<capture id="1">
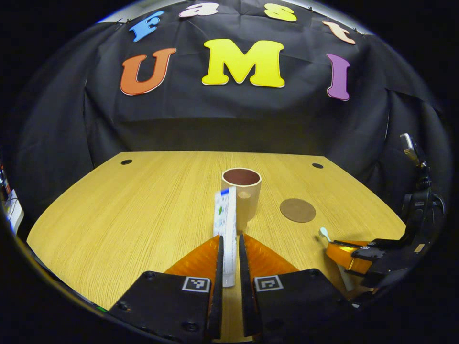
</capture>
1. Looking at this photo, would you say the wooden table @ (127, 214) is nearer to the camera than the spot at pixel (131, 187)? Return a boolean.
True
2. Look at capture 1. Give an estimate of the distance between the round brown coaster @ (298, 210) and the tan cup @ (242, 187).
Approximately 17.1 centimetres
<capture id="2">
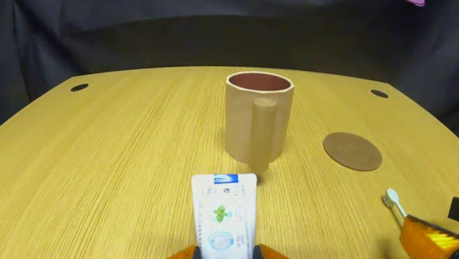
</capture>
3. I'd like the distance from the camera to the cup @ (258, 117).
Approximately 18.8 centimetres
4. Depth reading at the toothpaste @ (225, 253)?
Approximately 12.2 centimetres
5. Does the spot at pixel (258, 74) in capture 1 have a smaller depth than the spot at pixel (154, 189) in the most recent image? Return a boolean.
False
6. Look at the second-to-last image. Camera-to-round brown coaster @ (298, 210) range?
Approximately 30.8 centimetres
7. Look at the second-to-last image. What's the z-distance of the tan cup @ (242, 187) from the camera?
Approximately 22.9 centimetres
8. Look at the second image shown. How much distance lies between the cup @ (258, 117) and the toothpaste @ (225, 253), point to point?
Approximately 12.1 centimetres
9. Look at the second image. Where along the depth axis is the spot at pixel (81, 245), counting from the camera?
Approximately 14.5 centimetres
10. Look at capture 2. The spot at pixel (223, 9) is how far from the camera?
Approximately 51.0 centimetres
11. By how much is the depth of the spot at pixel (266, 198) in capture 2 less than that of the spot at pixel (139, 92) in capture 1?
35.8 centimetres
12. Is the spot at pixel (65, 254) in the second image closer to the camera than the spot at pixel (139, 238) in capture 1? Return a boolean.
True
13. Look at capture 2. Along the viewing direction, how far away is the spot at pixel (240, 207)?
Approximately 13.5 centimetres
